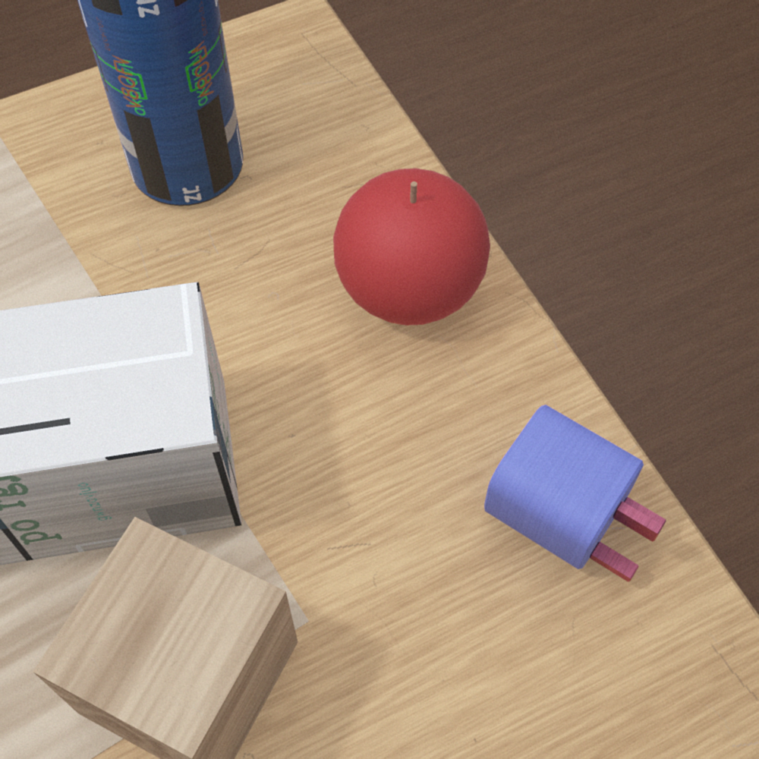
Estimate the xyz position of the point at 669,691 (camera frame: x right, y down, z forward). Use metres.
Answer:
(0.104, 0.112, 0.383)

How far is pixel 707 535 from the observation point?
1.33 m

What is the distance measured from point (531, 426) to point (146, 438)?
139 mm

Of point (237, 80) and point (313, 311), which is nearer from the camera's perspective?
point (313, 311)

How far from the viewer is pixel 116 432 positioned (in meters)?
0.35

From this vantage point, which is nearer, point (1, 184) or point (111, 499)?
point (111, 499)

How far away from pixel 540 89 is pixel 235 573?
1499 mm

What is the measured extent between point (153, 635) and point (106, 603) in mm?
19

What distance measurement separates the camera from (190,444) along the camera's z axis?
0.35 m

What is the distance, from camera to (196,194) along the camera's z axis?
1.585ft

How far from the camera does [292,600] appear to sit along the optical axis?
39.9cm

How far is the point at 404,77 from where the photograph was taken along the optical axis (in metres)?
1.73

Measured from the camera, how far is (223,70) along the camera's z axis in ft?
1.46

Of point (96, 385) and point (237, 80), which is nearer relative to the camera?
point (96, 385)

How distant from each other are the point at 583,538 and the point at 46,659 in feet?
0.60

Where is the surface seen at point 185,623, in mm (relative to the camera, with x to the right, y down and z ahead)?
(-61, 77, 337)

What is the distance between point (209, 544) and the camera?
0.41 m
